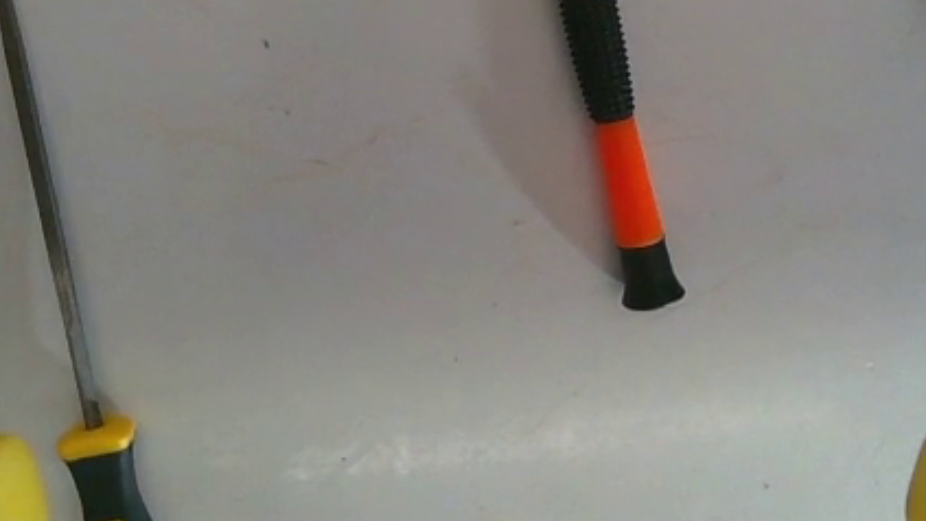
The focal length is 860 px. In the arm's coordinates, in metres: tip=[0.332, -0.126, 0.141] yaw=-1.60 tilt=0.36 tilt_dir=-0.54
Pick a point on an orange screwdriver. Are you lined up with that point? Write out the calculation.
Orange screwdriver: at (605, 108)
Going straight down, the gripper lands at: (384, 236)
Error right in the image ≈ 0.052 m
Error up in the image ≈ 0.031 m
Image right, in the arm's axes = (cos(yaw), sin(yaw)) = (cos(-1.60), sin(-1.60)) = (-0.029, -1.000)
Image up, in the arm's axes = (-sin(yaw), cos(yaw)) = (1.000, -0.029)
Move = error right × image right + error up × image up = 0.052 × (-0.029, -1.000) + 0.031 × (1.000, -0.029) = (0.029, -0.053) m
Target = tip + move = (0.332, -0.126) + (0.029, -0.053) = (0.361, -0.179) m
Length of the move = √(0.029² + (-0.053)²) = 0.060 m
Lined up (within 0.02 m)? 0.060 ≥ 0.02, so no
